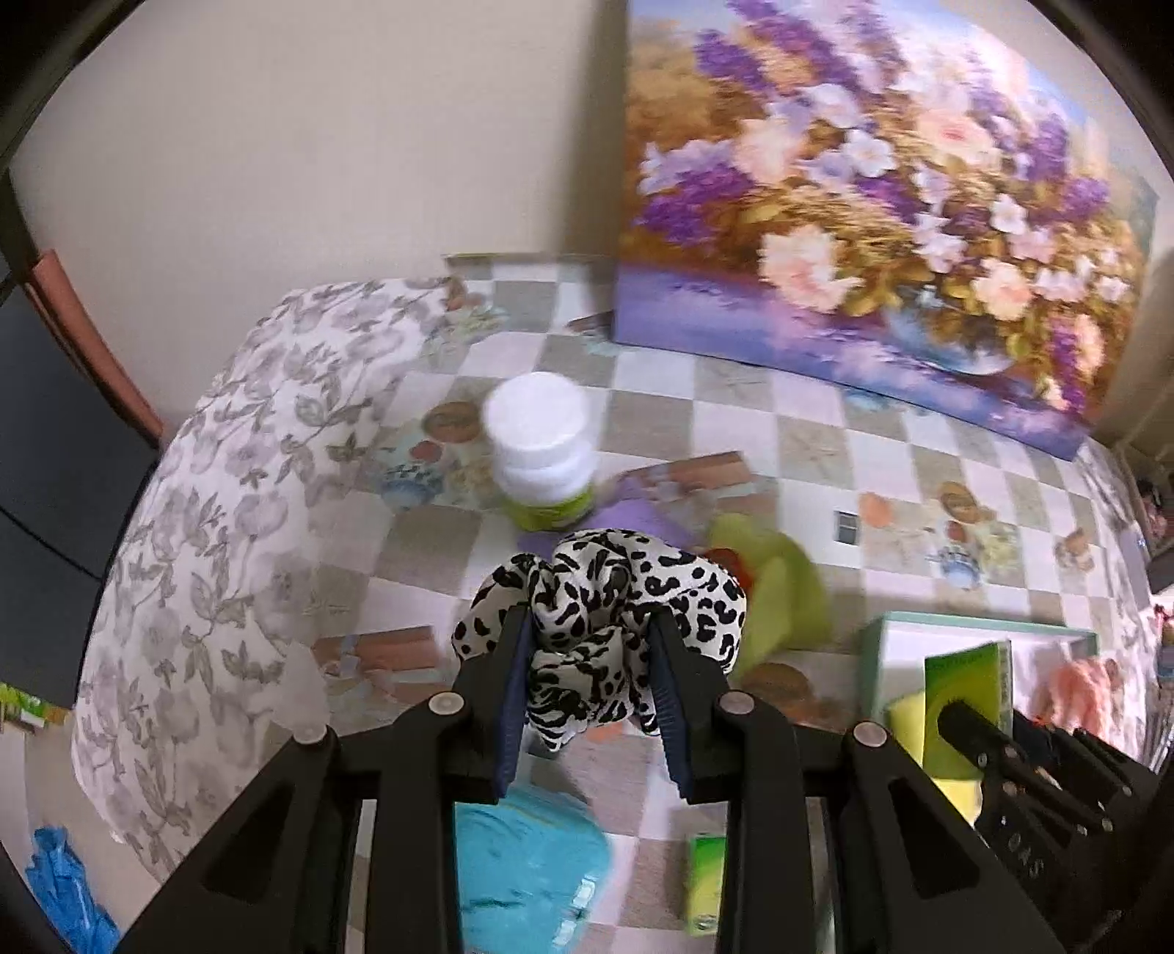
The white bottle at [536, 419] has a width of 4.8 cm.
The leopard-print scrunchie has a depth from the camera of 11.3 cm.
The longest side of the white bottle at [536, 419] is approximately 8.6 cm.
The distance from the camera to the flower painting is 23.4 cm.
